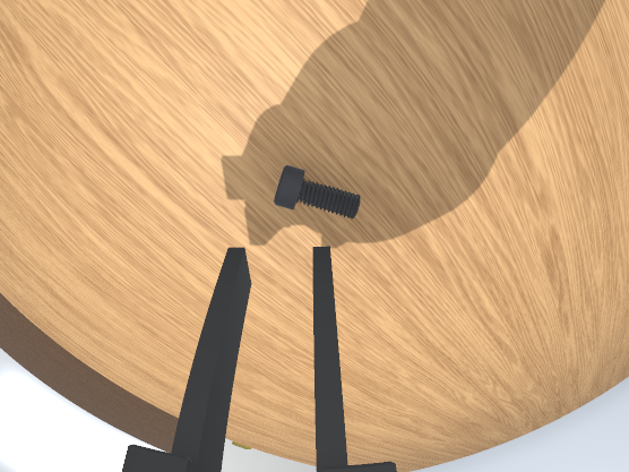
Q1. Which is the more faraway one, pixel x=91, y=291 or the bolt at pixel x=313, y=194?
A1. pixel x=91, y=291

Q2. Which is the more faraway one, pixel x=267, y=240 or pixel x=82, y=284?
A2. pixel x=82, y=284

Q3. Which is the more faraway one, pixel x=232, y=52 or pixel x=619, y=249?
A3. pixel x=619, y=249

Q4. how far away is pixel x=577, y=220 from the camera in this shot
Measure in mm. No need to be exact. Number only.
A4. 146

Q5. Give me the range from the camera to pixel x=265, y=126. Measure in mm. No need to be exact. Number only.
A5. 129

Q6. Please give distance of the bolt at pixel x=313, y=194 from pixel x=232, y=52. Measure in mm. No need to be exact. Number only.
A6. 71

